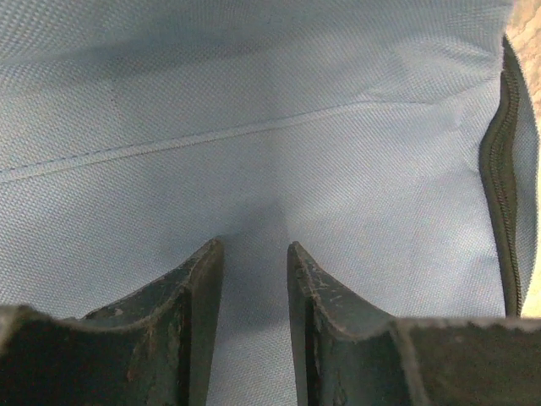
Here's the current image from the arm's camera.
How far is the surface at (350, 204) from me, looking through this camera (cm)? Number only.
17.4
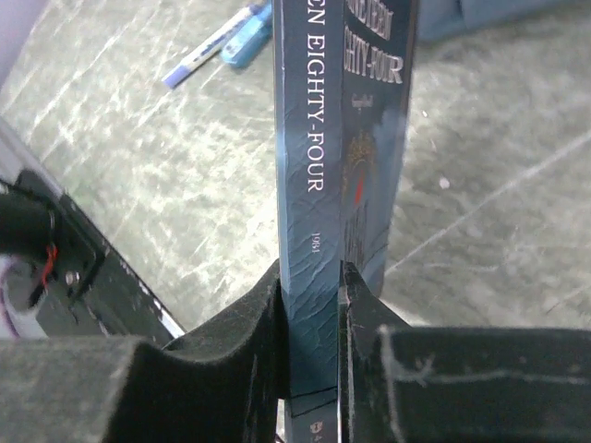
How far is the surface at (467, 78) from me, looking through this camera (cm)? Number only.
27.2
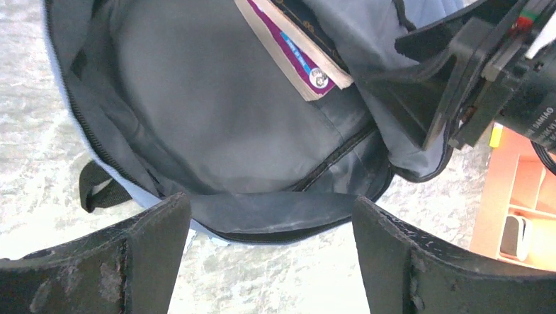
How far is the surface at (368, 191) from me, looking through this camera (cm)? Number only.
36.2
